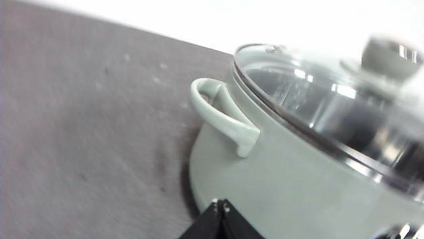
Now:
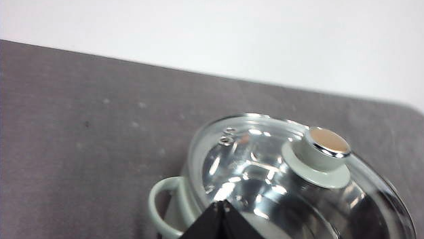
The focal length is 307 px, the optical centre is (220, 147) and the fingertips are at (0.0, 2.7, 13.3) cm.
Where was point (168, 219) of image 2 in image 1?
[197, 149]
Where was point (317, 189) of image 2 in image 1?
[386, 103]
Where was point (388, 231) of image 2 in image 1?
out of view
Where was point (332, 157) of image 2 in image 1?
[407, 61]
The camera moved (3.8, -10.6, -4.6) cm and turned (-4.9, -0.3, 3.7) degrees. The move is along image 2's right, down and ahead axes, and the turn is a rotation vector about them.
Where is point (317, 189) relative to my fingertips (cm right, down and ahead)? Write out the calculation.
Match in image 1: (386, 103)
Lens distortion: small
With the camera's turn undone = (386, 103) rotated by (4.9, 0.3, -3.7) degrees = (387, 65)
Disparity in y = 65 - 189 = -124 px
Pixels from centre = 65 - 147 = -82 px
Depth = (focal length * move down - pixels from centre * move ahead) / disparity = (307 * (-10.6) - (-82) * (-4.6)) / (-124) = (-3254.2 - 377.2) / (-124) = -3631.4 / (-124) = 29.3 cm
Right of the camera ≈ 9.1 cm
Down from the camera ≈ 4.0 cm
From the fingertips = (right, down, depth) - fingertips = (9.1, 4.0, 29.3) - (0.0, 2.7, 13.3) = (9.1, 1.3, 16.0) cm
Between the fingers? no
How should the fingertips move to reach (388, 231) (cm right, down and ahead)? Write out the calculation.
Match in image 1: out of view, so can't triangulate
Depth by eye ≈ 32.0 cm
Right of the camera ≈ 17.3 cm
Down from the camera ≈ 8.6 cm
From the fingertips = (right, down, depth) - fingertips = (17.3, 8.6, 32.0) - (0.0, 2.7, 13.3) = (17.3, 5.9, 18.7) cm
Between the fingers? no
